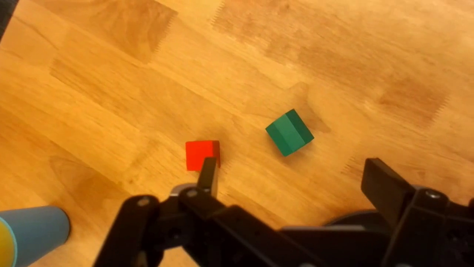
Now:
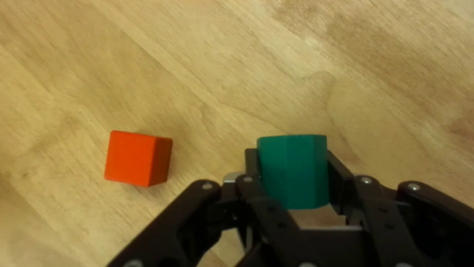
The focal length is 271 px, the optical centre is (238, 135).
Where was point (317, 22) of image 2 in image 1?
[291, 53]
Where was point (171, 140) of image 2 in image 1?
[218, 141]
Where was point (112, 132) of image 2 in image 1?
[186, 142]
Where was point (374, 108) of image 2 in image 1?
[334, 98]
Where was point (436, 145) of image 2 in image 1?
[373, 112]
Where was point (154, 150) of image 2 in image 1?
[213, 147]
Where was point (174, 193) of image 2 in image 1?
[226, 172]
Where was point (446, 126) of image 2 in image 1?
[376, 100]
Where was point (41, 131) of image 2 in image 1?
[135, 152]
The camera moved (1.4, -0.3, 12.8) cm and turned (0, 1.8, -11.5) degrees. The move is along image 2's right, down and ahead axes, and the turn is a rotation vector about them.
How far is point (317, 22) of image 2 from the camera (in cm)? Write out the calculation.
In image 1: (291, 53)
Lens distortion: small
Without the rotation = (291, 53) rotated by (0, -1.8, 11.5) degrees = (297, 65)
Shift in y = 65 - 22 = 43 px
Pixels from centre = 65 - 135 = -70 px
Depth = (focal length · move down - pixels from centre · move ahead) / shift = (271 · (-0.3) - (-70) · 12.8) / 43 = (-81.3 - (-896)) / 43 = 814.7 / 43 = 18.9 cm
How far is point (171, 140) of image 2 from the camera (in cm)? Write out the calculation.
In image 1: (218, 141)
Lens distortion: small
Without the rotation = (218, 141) rotated by (0, -1.8, 11.5) degrees = (209, 136)
Shift in x = 209 - 171 = 38 px
Pixels from centre = 209 - 238 = -29 px
Depth = (focal length · move right - pixels from centre · move ahead) / shift = (271 · 1.4 - (-29) · 12.8) / 38 = (379.4 - (-371.2)) / 38 = 750.6 / 38 = 19.8 cm
